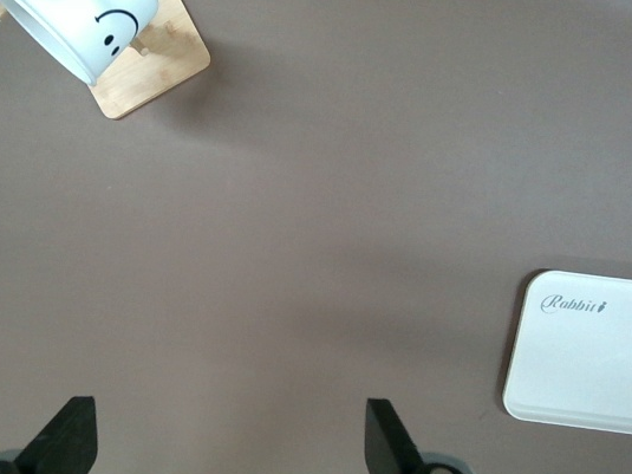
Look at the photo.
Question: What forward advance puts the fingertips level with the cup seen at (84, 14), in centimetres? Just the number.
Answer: 17.8

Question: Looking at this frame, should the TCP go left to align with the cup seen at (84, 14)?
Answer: Yes.

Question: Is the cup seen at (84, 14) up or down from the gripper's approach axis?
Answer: up

